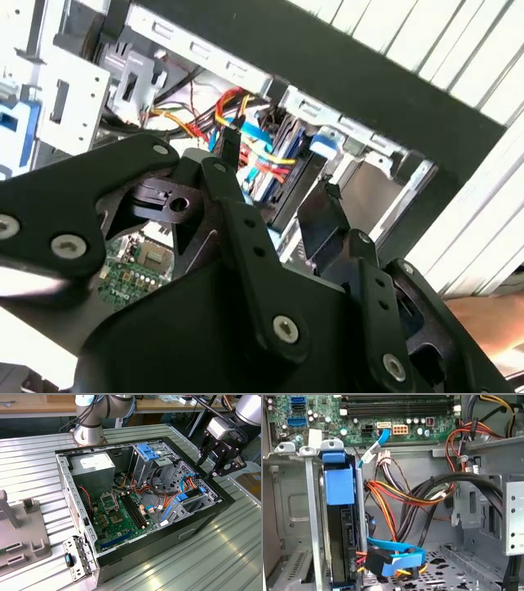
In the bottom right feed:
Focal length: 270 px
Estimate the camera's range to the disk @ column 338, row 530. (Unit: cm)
The disk @ column 338, row 530 sits about 20.8 centimetres away.
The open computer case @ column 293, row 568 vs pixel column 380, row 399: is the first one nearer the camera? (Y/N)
Y
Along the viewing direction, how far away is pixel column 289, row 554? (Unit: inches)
Around 13.5 inches.
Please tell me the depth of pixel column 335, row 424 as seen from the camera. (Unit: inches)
Close to 13.0 inches.
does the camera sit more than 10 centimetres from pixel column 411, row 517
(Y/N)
Y
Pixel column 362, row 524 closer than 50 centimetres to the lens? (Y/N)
Y
